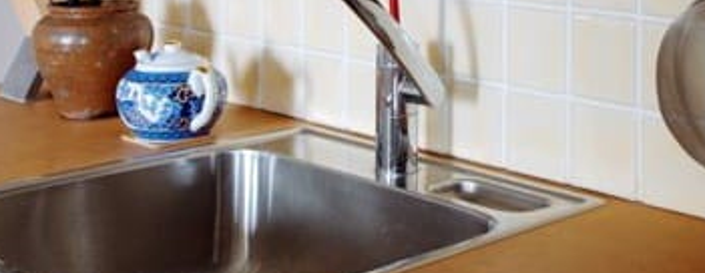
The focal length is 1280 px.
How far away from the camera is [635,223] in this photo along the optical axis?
129 centimetres

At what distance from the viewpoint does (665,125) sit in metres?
1.30

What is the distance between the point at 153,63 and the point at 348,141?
0.27m

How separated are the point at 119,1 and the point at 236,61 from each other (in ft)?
0.63

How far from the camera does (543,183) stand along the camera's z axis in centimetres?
145

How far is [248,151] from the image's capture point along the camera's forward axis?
1652 millimetres

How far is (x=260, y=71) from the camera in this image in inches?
74.3

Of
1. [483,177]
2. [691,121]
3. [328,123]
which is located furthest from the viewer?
[328,123]

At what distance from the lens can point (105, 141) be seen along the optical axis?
5.64 ft

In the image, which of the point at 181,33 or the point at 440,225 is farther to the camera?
the point at 181,33

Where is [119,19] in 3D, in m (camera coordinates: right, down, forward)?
(-0.33, -0.17, 1.82)

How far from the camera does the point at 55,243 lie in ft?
4.99

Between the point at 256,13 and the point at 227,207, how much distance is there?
0.34m

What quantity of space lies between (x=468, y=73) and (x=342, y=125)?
264mm

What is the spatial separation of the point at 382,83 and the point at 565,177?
0.79 feet

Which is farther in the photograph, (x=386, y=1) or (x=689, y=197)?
(x=386, y=1)

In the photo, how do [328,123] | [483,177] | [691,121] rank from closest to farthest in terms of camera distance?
[691,121] → [483,177] → [328,123]

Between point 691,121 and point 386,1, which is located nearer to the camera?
point 691,121

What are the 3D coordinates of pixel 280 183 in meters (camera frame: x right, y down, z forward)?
(-0.09, 0.06, 1.62)

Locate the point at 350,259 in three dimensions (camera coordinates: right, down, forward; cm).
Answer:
(0, 14, 150)

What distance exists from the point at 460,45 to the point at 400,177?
0.59 ft

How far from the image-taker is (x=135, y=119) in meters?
1.67

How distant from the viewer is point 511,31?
1.47 metres
